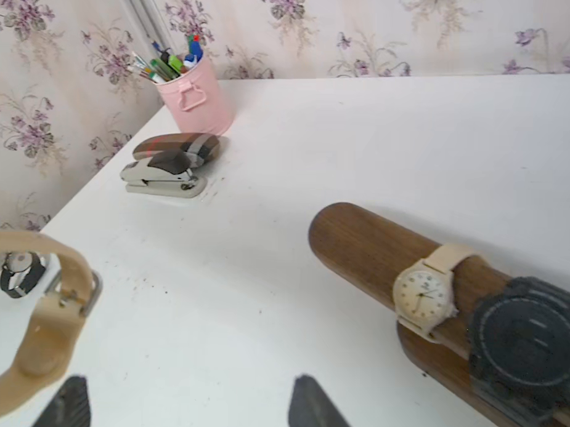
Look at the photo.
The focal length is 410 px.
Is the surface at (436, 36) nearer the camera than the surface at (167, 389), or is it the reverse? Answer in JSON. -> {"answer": "surface at (167, 389)"}
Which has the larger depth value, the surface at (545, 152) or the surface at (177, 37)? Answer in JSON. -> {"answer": "surface at (177, 37)"}
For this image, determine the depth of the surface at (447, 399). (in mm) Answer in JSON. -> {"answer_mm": 330}
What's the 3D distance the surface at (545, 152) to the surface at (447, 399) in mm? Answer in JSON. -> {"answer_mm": 243}
